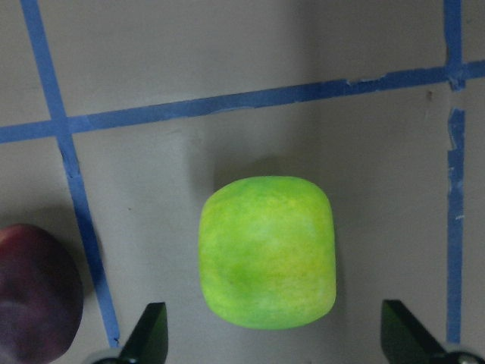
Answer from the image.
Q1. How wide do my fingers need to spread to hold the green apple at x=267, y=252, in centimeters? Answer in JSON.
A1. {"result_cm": 6.7}

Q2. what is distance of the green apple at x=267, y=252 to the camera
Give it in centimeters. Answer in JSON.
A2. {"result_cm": 15.8}

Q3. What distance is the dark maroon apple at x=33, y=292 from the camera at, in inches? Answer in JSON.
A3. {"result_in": 7.4}

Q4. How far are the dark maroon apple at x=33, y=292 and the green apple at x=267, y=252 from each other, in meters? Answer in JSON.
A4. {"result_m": 0.130}

